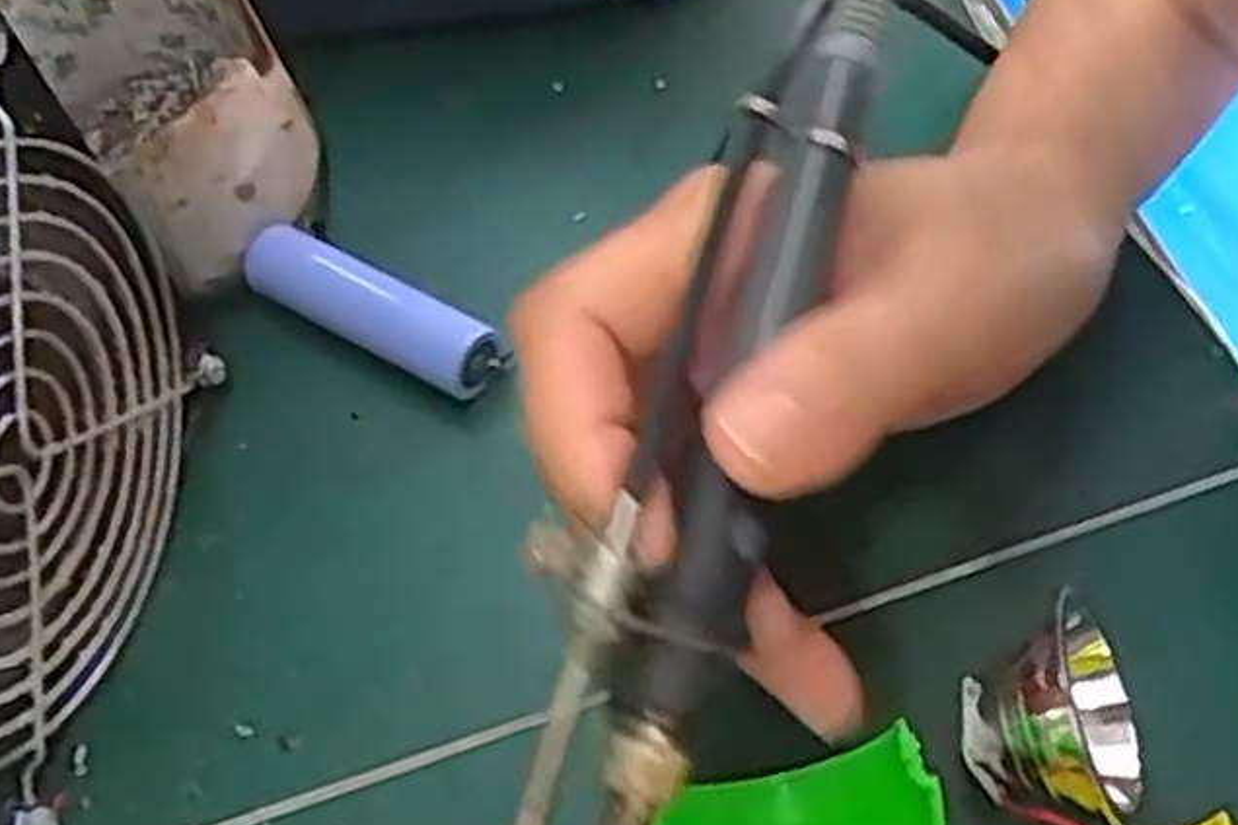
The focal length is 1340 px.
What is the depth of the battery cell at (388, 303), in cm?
31.9
